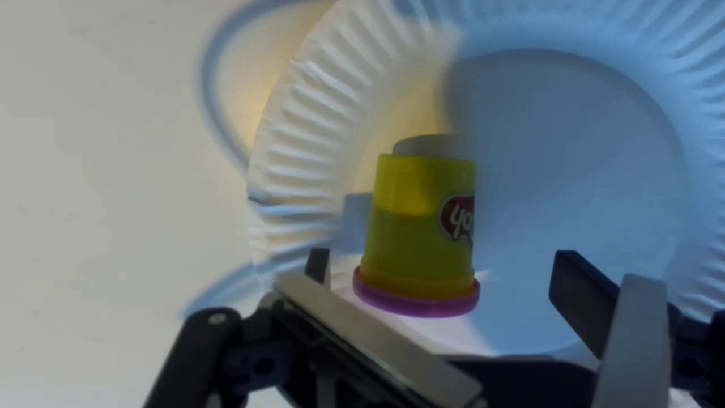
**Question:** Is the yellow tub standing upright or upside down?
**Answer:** The yellow tub is upside down, resting on its lid.

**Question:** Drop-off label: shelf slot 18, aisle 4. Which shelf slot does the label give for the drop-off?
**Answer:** The label gives shelf slot 18.

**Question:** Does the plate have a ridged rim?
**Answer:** Yes, it does.

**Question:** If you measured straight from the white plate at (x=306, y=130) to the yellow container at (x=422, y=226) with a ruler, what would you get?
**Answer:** 6.4 centimetres

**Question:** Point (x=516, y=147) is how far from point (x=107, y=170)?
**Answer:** 18.5 centimetres

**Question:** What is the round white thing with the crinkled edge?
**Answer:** A paper plate.

